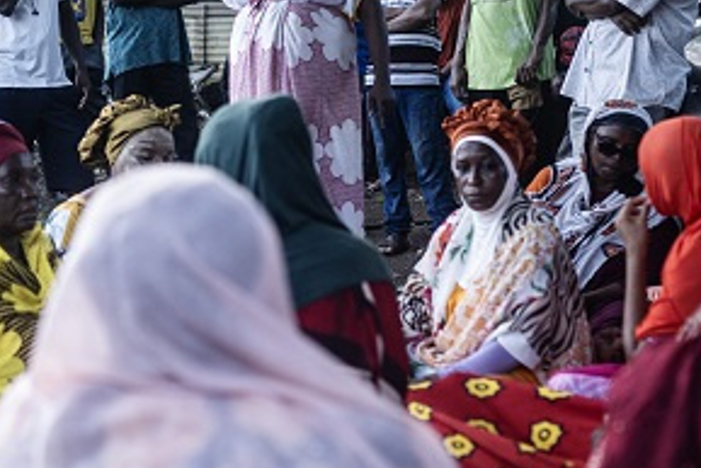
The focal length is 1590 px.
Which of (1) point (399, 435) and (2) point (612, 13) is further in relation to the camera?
(2) point (612, 13)

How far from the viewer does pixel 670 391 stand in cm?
254

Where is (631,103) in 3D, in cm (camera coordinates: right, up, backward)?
(112, 52, -642)

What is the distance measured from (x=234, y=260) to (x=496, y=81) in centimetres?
636

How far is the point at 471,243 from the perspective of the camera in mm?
5283

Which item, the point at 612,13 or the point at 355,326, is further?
the point at 612,13

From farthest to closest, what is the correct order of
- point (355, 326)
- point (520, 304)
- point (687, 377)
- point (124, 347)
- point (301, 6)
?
point (301, 6), point (520, 304), point (355, 326), point (687, 377), point (124, 347)

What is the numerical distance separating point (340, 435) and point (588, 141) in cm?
400

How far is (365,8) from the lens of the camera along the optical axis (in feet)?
21.0

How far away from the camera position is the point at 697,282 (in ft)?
13.8

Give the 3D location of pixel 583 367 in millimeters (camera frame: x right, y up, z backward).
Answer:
(686, -393, -4788)

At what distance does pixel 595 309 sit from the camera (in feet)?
18.0

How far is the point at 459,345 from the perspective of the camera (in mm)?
5110

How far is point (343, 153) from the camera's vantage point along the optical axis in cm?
638

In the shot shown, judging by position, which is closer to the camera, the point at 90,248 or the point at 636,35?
the point at 90,248

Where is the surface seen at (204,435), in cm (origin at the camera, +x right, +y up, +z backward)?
(-19, -26, -203)

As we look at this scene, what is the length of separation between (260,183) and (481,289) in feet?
5.60

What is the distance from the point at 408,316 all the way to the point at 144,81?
3.48 m

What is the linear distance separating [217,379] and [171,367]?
63 mm

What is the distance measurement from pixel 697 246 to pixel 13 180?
1.93 meters

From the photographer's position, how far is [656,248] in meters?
5.28

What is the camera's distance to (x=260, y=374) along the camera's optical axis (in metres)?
2.10

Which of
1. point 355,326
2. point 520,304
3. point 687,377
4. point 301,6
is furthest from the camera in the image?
point 301,6
